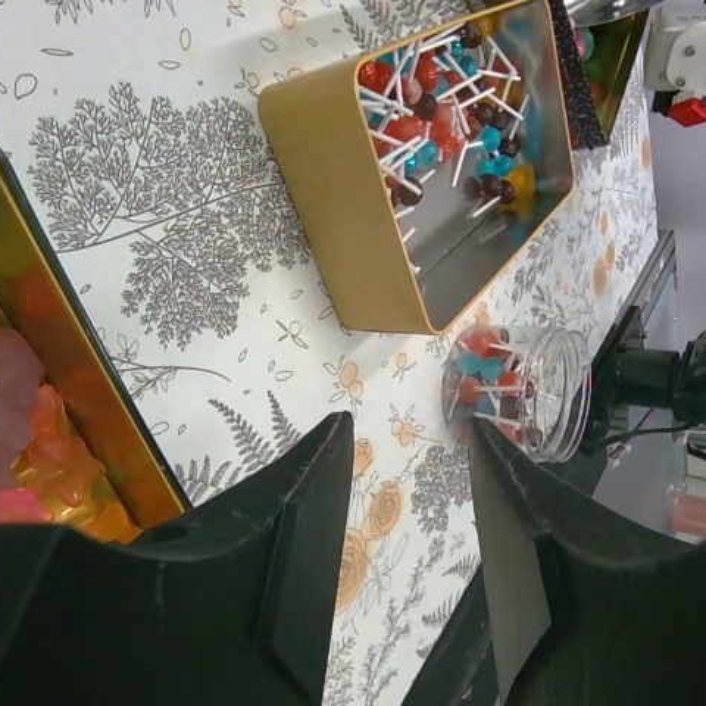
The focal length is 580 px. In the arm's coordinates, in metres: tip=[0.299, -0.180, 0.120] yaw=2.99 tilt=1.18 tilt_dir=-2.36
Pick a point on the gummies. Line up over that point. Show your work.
Gummies: at (0, 397)
Where the gripper would land: (179, 399)
Gap right in the picture ≈ -0.062 m
Gap up in the picture ≈ 0.007 m
Picture right, in the arm's axes = (cos(yaw), sin(yaw)) = (cos(2.99), sin(2.99)) = (-0.989, 0.151)
Picture up, in the arm's axes = (-sin(yaw), cos(yaw)) = (-0.151, -0.989)
Move = gap right · picture right + gap up · picture up = -0.062 · (-0.989, 0.151) + 0.007 · (-0.151, -0.989) = (0.060, -0.016) m
Goal = tip + move = (0.299, -0.180) + (0.060, -0.016) = (0.359, -0.196) m
Distance to move = √(0.060² + (-0.016)²) = 0.062 m
Lined up already (within 0.02 m)? 0.062 ≥ 0.02, so no
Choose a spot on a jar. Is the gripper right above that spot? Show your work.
Jar: at (522, 390)
Where the gripper would land: (179, 399)
Gap right in the picture ≈ 0.184 m
Gap up in the picture ≈ -0.008 m
Picture right, in the arm's axes = (cos(yaw), sin(yaw)) = (cos(2.99), sin(2.99)) = (-0.989, 0.151)
Picture up, in the arm's axes = (-sin(yaw), cos(yaw)) = (-0.151, -0.989)
Move = gap right · picture right + gap up · picture up = 0.184 · (-0.989, 0.151) + (-0.008) · (-0.151, -0.989) = (-0.181, 0.036) m
Goal = tip + move = (0.299, -0.180) + (-0.181, 0.036) = (0.118, -0.144) m
Distance to move = √((-0.181)² + 0.036²) = 0.185 m
Lined up (within 0.02 m)? 0.185 ≥ 0.02, so no
